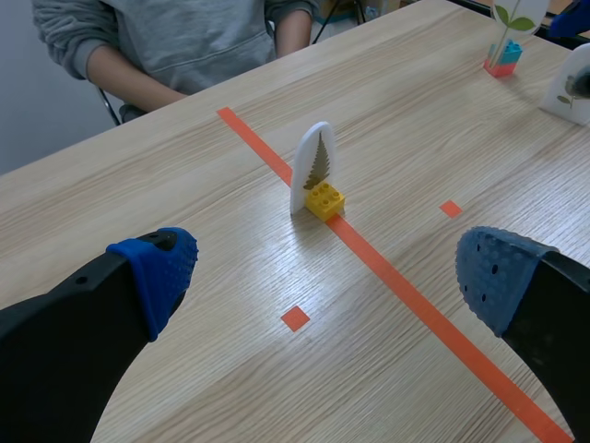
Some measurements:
How distant is pixel x=14, y=220 from pixel x=377, y=325? Give it in metres. No need to be exact. Just the number.
0.43

What's the as-the-crow-flies distance from pixel x=323, y=246 to pixel x=533, y=124? Give it in metres. No need to be exact. Just the number.
0.36

Does pixel x=377, y=325 fall at a range of less than 0.6 m from the camera?
yes

Compute the depth of pixel x=323, y=246 in camera coordinates. Give it in metres. No need to be exact. Just the number.
0.39

